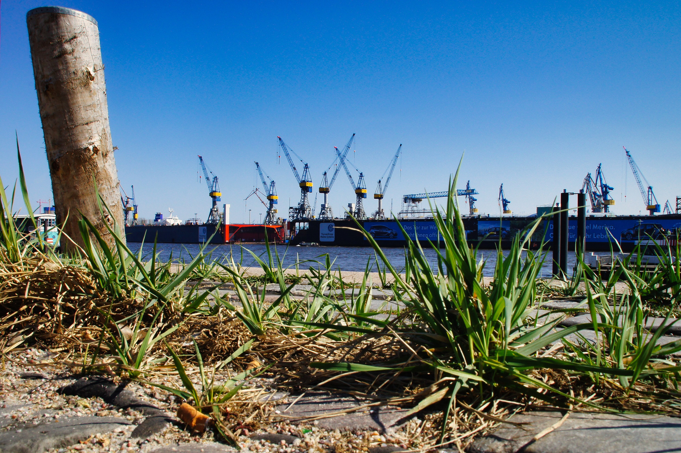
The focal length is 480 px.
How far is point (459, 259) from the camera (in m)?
0.571
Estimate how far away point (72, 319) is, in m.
0.661
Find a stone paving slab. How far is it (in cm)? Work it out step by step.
Position in the image: (345, 420)
Edge pixels: (277, 406), (406, 421)
Size in the image = sqrt((406 - 277)**2 + (421 - 406)**2) = 130 px
Actual size ~ 15.0 cm
Distance = focal length * actual size / size in the image = 480 * 15.0 / 130 = 55.4 cm
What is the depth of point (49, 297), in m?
0.665
